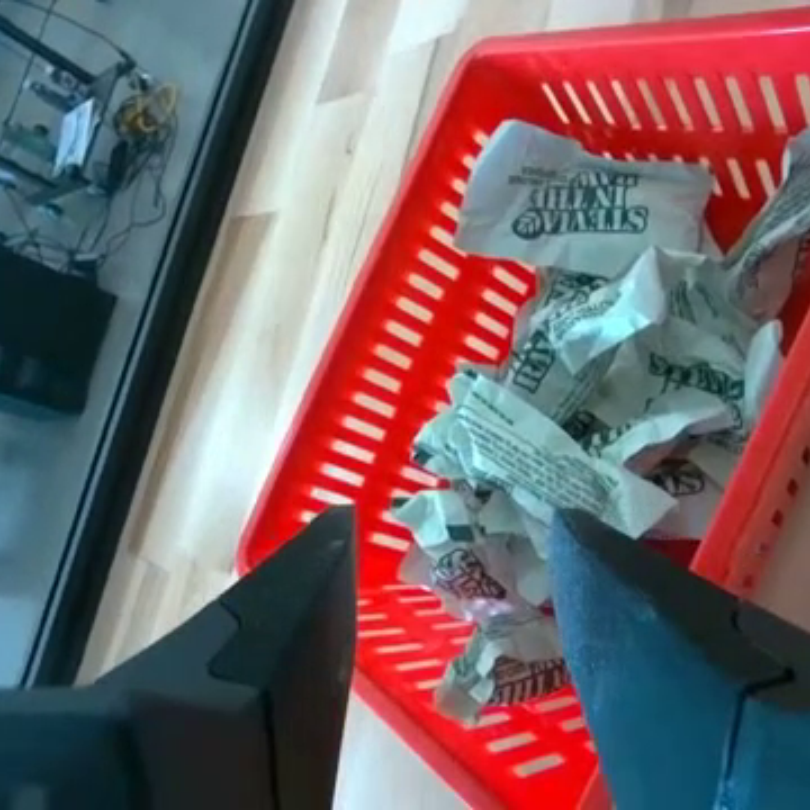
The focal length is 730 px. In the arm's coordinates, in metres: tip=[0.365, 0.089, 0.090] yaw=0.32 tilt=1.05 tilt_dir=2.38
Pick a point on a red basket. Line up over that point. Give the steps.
Red basket: pixel (694, 88)
Going straight down, the gripper lands at: (670, 637)
Error right in the picture ≈ 0.046 m
Error up in the picture ≈ 0.097 m
Picture right, in the arm's axes = (cos(yaw), sin(yaw)) = (cos(0.32), sin(0.32)) = (0.949, 0.315)
Picture up, in the arm's axes = (-sin(yaw), cos(yaw)) = (-0.315, 0.949)
Move = error right * picture right + error up * picture up = 0.046 * (0.949, 0.315) + 0.097 * (-0.315, 0.949) = (0.013, 0.107) m
Target = tip + move = (0.365, 0.089) + (0.013, 0.107) = (0.378, 0.196) m
Length of the move = sqrt(0.013^2 + 0.107^2) = 0.108 m
Lined up before moving (within 0.02 m)? 0.108 >= 0.02, so no
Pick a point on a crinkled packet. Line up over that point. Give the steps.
Crinkled packet: pixel (570, 210)
Going straight down, the gripper lands at: (670, 637)
Error right in the picture ≈ 0.010 m (measured in the arm's xy plane; from this camera angle, the point appears left of the landing spot)
Error up in the picture ≈ 0.096 m
Picture right, in the arm's axes = (cos(yaw), sin(yaw)) = (cos(0.32), sin(0.32)) = (0.949, 0.315)
Picture up, in the arm's axes = (-sin(yaw), cos(yaw)) = (-0.315, 0.949)
Move = error right * picture right + error up * picture up = 0.010 * (0.949, 0.315) + 0.096 * (-0.315, 0.949) = (-0.021, 0.094) m
Target = tip + move = (0.365, 0.089) + (-0.021, 0.094) = (0.344, 0.183) m
Length of the move = sqrt((-0.021)^2 + 0.094^2) = 0.096 m
Lined up before moving (within 0.02 m)? 0.096 >= 0.02, so no
